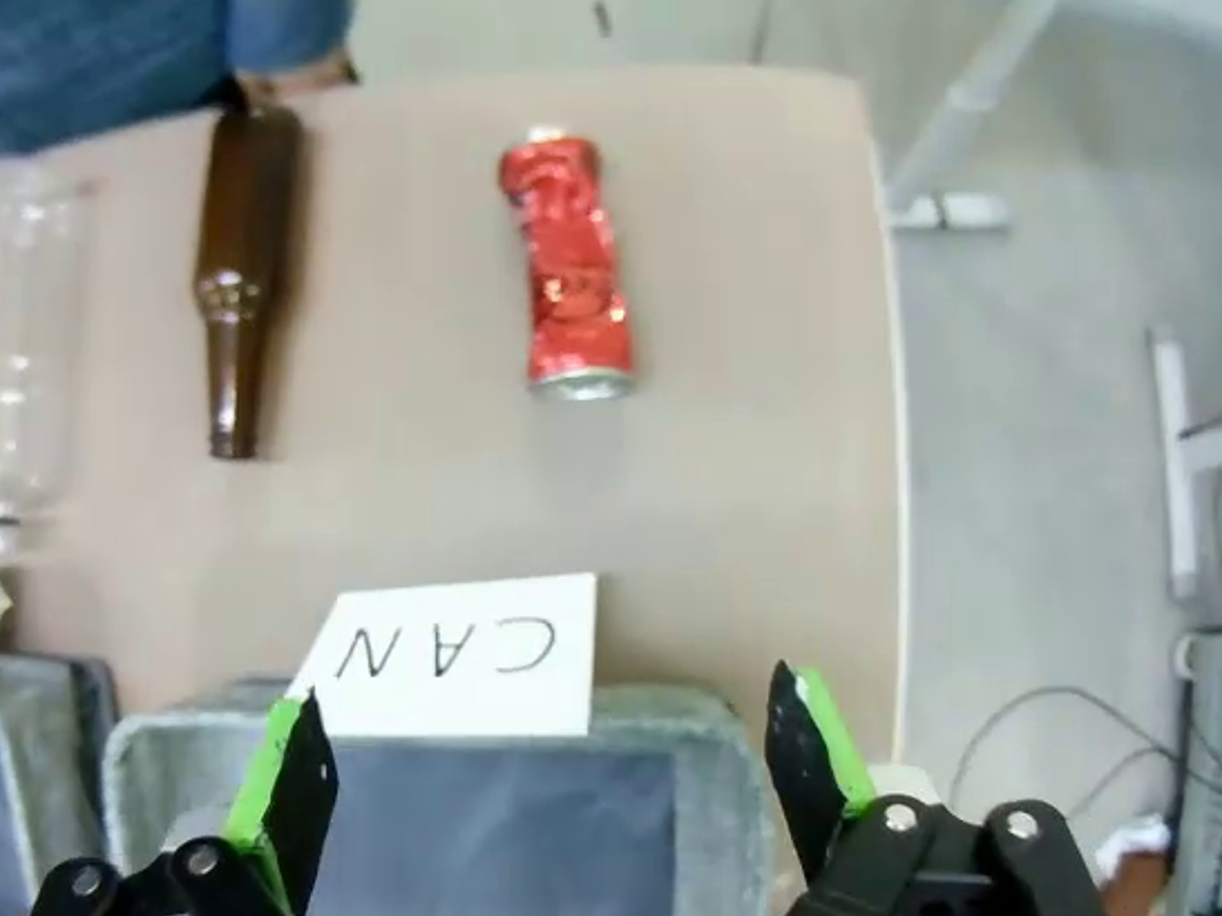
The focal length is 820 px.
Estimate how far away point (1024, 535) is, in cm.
117.0
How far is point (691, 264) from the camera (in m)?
0.403
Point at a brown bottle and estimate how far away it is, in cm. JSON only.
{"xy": [244, 275], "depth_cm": 38.5}
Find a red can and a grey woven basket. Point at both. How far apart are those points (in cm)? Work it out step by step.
Red can: pixel (566, 266), depth ≈ 36.9 cm
Grey woven basket: pixel (686, 716), depth ≈ 30.1 cm
Offset in the image plane ≈ 19.7 cm
Depth offset = 36.9 − 30.1 = 6.8 cm
Straight-line distance = √(offset in the image plane² + depth offset²) = √(19.7² + 6.8²) = 20.8 cm
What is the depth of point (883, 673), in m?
0.377
